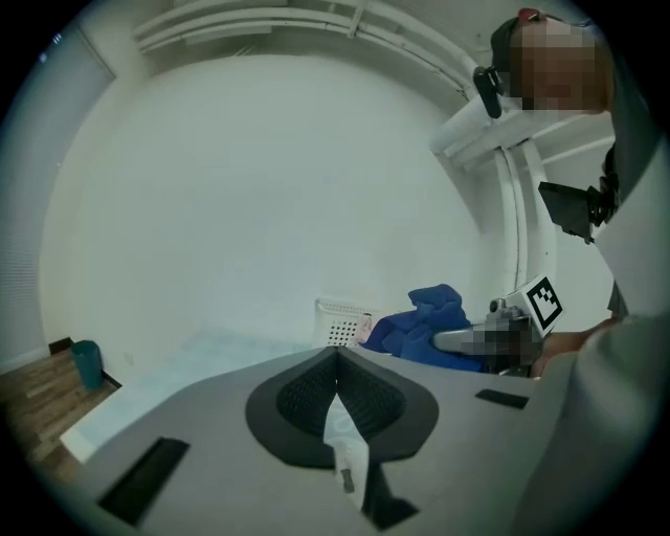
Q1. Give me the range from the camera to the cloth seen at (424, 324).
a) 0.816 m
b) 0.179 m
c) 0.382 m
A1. b

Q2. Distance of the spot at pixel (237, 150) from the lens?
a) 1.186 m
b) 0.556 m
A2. b

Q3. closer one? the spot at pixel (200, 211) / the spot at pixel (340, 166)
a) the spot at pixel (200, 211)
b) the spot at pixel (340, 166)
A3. a

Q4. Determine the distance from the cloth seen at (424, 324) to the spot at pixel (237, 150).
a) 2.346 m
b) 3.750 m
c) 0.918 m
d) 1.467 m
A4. c

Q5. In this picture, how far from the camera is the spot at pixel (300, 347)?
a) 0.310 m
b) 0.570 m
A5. b

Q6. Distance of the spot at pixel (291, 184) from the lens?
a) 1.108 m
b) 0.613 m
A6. b

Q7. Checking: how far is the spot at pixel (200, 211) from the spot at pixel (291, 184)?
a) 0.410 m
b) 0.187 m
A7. a

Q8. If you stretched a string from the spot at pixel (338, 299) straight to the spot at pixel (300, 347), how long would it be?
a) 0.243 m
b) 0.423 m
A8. a

